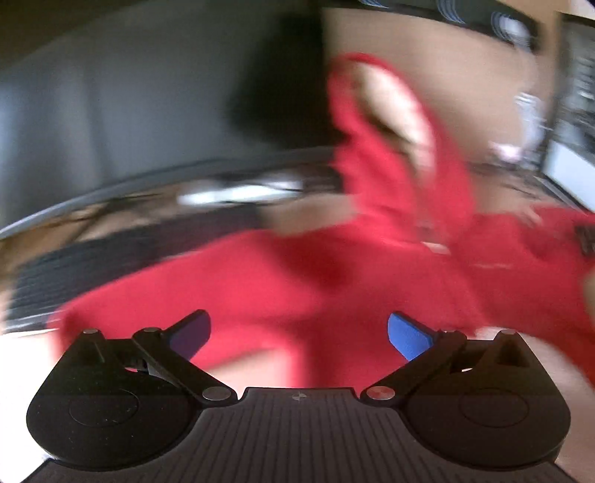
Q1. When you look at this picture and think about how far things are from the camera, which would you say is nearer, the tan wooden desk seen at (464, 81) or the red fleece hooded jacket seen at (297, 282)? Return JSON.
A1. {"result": "red fleece hooded jacket"}

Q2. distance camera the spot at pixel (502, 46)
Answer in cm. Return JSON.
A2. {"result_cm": 32.2}

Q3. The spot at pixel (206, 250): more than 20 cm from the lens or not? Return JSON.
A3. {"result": true}

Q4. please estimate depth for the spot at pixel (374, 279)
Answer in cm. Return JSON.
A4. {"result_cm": 28.2}

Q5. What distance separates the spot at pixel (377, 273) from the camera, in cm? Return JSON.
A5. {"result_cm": 28.7}

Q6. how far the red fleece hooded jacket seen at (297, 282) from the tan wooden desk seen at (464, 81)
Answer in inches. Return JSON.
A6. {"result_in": 17.9}

